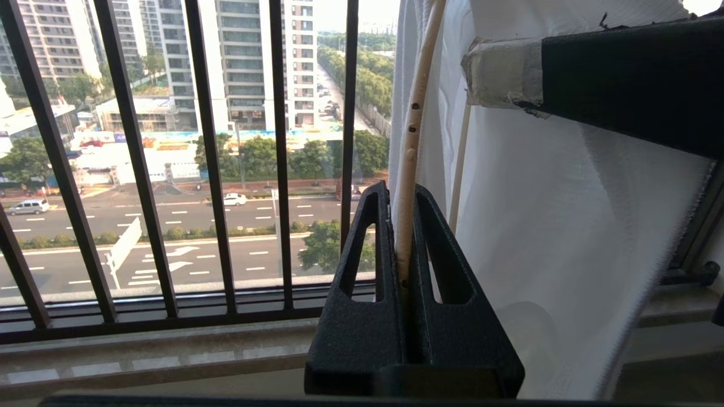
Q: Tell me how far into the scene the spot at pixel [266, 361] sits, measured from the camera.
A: Approx. 88.1 centimetres
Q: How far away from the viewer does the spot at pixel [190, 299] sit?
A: Approx. 98.7 centimetres
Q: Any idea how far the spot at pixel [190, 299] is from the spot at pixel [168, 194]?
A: Approx. 30.4 centimetres
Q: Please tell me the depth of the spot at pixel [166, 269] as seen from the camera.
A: Approx. 94.9 centimetres
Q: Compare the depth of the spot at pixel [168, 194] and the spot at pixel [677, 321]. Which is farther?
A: The spot at pixel [677, 321]
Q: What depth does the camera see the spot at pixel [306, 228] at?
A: Approx. 95.2 centimetres
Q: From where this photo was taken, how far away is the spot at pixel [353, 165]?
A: Approx. 91.4 centimetres
